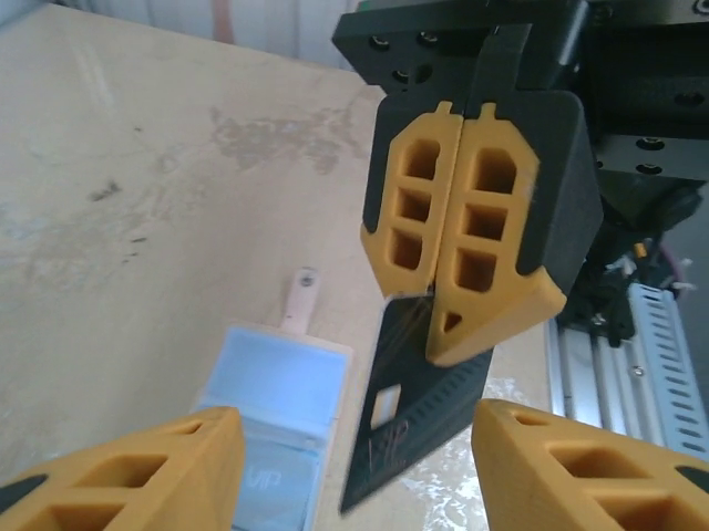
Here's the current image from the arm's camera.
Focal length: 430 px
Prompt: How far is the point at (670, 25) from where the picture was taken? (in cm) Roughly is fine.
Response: 9 cm

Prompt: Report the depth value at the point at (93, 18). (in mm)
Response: 615 mm

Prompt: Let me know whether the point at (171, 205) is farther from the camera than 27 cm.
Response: yes

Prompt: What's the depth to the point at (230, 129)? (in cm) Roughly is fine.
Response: 50 cm

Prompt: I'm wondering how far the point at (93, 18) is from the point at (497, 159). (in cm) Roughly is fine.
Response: 73 cm

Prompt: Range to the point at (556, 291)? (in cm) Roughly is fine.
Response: 11 cm

